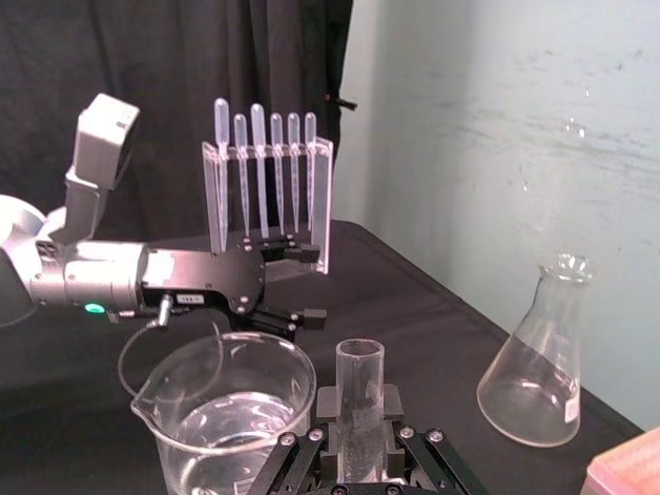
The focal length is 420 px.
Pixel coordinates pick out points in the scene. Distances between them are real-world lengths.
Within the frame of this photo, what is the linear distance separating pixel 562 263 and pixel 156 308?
1.067 ft

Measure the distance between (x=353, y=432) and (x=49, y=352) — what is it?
418mm

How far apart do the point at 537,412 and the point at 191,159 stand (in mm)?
1025

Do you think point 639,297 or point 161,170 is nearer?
point 639,297

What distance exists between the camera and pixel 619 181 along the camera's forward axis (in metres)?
0.591

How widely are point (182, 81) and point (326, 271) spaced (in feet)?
2.341

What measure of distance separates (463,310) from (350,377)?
414mm

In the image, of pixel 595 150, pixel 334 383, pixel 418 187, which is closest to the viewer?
pixel 334 383

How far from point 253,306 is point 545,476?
262 mm

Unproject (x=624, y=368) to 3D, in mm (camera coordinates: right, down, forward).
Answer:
(443, 182, 612)

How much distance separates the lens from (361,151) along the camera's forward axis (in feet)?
4.448

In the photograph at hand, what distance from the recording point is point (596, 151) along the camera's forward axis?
62.0 centimetres

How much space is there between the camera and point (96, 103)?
0.243 m

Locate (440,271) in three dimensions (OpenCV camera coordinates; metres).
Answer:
(0.276, 0.060, 1.029)

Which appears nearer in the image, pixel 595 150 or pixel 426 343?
pixel 426 343

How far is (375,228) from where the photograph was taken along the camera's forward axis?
4.353 ft

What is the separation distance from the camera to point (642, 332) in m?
0.581

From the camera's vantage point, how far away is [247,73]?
91.1cm

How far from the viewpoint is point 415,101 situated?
3.434 feet

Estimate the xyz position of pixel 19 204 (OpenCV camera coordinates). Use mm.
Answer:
(-259, -36, 342)

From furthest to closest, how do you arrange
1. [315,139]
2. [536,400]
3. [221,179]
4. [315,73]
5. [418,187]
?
[418,187] → [315,73] → [315,139] → [221,179] → [536,400]

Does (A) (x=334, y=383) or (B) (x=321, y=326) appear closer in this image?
(B) (x=321, y=326)

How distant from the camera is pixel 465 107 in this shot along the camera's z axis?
88.4cm
